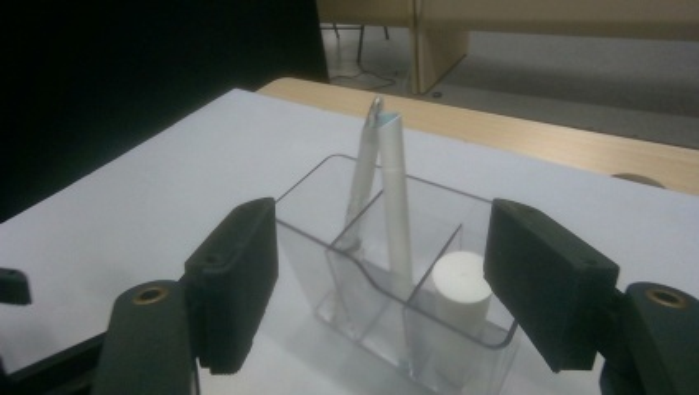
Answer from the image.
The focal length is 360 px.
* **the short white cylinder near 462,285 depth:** 0.152 m
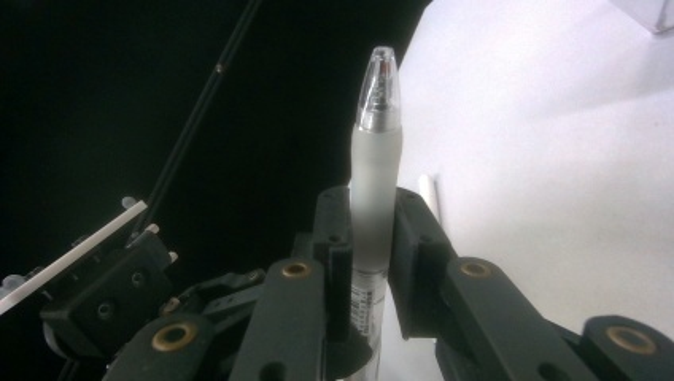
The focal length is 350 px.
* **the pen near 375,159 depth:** 0.081 m
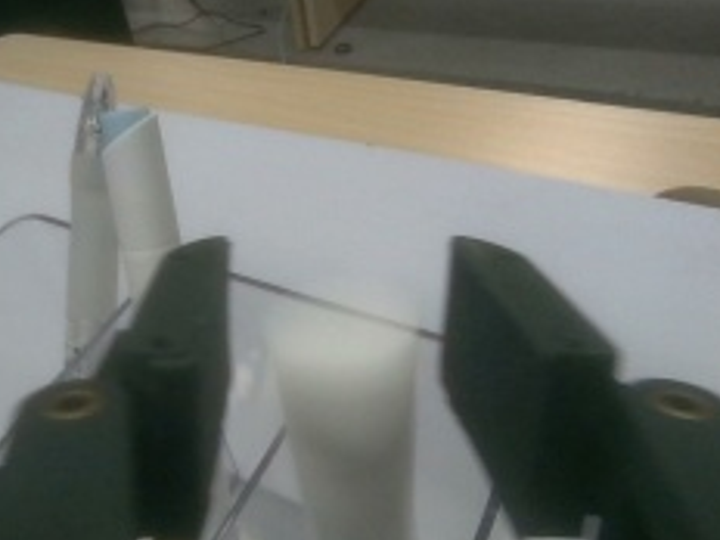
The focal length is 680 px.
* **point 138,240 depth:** 0.127 m
